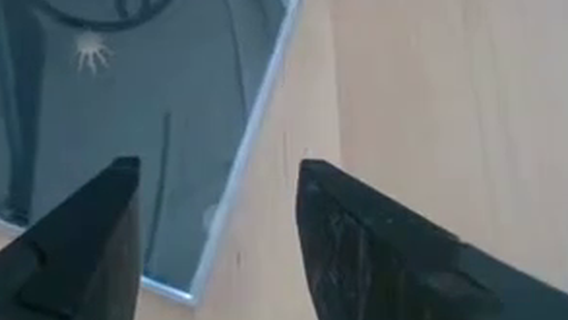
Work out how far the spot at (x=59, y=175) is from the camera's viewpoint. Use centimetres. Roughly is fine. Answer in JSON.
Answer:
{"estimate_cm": 19}
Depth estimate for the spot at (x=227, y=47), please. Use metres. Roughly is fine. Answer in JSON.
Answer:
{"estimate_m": 0.21}
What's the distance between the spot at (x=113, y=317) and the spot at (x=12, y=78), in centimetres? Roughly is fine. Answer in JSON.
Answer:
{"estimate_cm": 14}
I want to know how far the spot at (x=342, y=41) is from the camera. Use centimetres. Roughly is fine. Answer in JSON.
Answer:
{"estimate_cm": 22}
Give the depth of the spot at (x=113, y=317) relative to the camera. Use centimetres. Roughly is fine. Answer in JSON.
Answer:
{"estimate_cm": 8}
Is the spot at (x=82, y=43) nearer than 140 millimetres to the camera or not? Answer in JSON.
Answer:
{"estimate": false}
